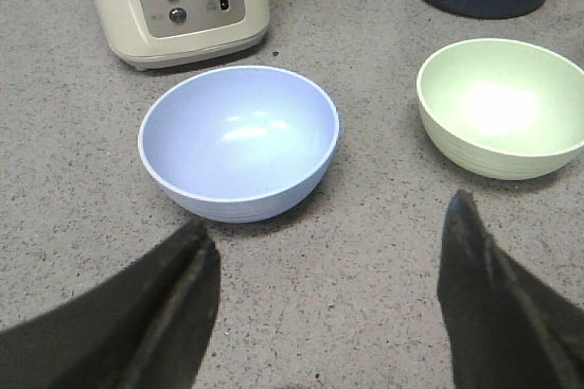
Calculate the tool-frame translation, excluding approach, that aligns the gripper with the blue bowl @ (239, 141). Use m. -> Left by 0.074 m and down by 0.068 m.
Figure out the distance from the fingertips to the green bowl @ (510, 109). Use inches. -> 14.1 in.
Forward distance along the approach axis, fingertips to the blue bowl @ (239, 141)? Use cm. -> 28.3 cm.
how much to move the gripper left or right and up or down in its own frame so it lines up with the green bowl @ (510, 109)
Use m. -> Right by 0.148 m and down by 0.055 m.
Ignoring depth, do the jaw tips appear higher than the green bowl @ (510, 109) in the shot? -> No.
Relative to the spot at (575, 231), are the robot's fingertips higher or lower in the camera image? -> Lower.
